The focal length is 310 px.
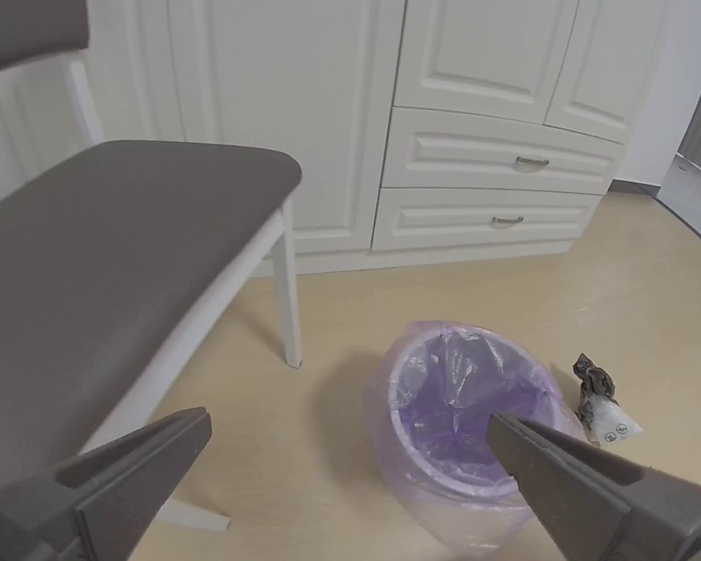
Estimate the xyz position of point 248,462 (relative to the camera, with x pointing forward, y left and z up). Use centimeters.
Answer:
(47.5, 17.6, -31.9)

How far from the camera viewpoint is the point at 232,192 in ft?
0.881

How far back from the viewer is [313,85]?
1.592 ft

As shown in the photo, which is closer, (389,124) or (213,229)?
(213,229)

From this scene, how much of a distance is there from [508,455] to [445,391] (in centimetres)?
35.8

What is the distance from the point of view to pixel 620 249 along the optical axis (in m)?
1.083

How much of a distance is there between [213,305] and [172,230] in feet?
0.250

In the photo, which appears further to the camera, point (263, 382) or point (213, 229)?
point (263, 382)

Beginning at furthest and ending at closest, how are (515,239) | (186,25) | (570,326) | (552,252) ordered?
(552,252)
(515,239)
(570,326)
(186,25)

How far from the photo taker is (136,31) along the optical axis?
0.342m

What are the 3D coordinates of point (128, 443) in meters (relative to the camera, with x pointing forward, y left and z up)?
(0.062, 0.056, -0.042)

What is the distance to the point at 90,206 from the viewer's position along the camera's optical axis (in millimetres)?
240

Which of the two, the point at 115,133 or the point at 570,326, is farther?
the point at 570,326

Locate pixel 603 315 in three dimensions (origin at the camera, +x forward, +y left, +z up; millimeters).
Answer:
(788, -793, -119)

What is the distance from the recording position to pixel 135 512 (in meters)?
0.053

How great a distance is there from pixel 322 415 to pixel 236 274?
1.243ft

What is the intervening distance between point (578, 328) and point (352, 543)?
31.08 inches

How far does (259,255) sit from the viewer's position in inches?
12.89

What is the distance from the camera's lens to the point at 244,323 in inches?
27.22

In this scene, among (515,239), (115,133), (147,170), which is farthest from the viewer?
(515,239)

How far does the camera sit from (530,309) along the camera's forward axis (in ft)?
2.602

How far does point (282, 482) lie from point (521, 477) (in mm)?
510

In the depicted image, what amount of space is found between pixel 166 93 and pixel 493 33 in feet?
2.060
